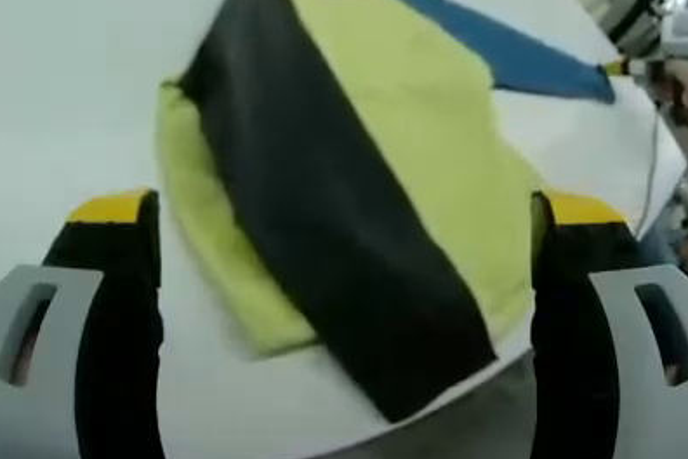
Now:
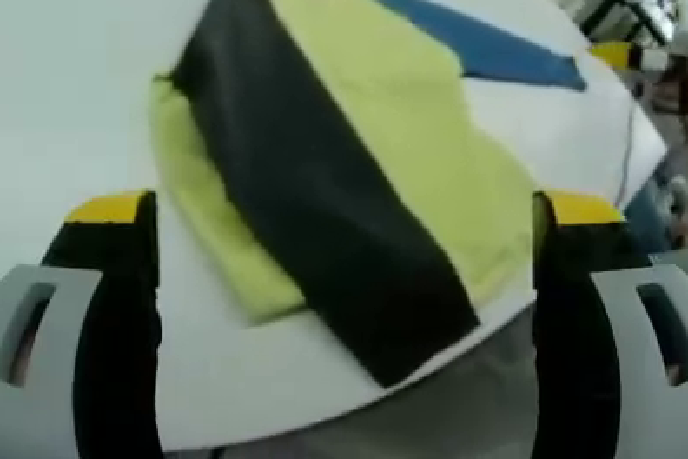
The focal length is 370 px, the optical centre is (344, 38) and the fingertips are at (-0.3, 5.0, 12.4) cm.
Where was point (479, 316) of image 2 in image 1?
[496, 350]
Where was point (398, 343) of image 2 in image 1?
[409, 375]
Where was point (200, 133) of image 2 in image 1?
[209, 146]
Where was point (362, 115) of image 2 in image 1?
[383, 127]
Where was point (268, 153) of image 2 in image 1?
[282, 172]
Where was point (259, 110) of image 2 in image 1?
[275, 122]
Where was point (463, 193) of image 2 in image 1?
[486, 216]
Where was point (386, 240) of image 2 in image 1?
[403, 266]
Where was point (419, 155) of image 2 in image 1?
[443, 174]
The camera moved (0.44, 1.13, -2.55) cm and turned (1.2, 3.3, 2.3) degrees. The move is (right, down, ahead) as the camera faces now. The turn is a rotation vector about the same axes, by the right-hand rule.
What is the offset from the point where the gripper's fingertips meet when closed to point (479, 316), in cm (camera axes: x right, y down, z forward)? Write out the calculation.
In image 1: (496, 350)
Lens distortion: too large to triangulate
Depth ≈ 20.8 cm
Right of the camera ≈ 10.3 cm
Down from the camera ≈ 21.2 cm
Offset = (right, down, depth) - fingertips = (10.3, 21.2, 20.8) - (-0.3, 5.0, 12.4) = (10.6, 16.2, 8.4) cm
Between the fingers? no
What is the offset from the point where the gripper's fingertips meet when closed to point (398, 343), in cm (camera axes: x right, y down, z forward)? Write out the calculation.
In image 1: (409, 375)
Lens distortion: too large to triangulate
Depth ≈ 17.4 cm
Right of the camera ≈ 3.5 cm
Down from the camera ≈ 19.5 cm
Offset = (right, down, depth) - fingertips = (3.5, 19.5, 17.4) - (-0.3, 5.0, 12.4) = (3.8, 14.5, 5.0) cm
Between the fingers? no
